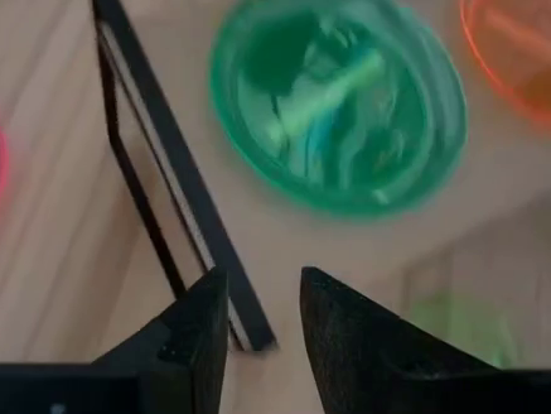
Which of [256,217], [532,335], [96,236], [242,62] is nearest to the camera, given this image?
[256,217]

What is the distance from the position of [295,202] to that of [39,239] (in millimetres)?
225

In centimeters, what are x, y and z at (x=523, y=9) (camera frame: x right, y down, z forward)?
(18.9, -15.1, 33.6)

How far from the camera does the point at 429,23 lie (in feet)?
1.00

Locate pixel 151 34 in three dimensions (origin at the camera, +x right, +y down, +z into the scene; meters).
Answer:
(-0.074, -0.102, 0.238)

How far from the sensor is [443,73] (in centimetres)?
28.1

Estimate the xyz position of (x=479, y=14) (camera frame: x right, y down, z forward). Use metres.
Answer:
(0.149, -0.142, 0.320)

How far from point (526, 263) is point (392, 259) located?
0.29 m

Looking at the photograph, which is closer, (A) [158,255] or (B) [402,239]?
(B) [402,239]

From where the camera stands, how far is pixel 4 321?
11.43 inches

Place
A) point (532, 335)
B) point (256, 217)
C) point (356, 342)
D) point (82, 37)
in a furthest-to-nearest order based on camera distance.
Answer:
point (532, 335)
point (82, 37)
point (256, 217)
point (356, 342)

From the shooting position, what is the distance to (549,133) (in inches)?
11.93

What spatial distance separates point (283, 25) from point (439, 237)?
159 millimetres

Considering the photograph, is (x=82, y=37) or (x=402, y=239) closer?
(x=402, y=239)

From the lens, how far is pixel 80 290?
0.31m

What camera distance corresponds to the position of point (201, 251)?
0.586ft

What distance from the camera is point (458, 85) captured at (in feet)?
0.91

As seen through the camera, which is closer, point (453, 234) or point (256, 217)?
point (256, 217)

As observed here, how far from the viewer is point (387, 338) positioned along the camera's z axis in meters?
0.07

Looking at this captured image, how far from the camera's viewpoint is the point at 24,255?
30.9 cm

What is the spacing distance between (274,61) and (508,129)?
16.8 cm
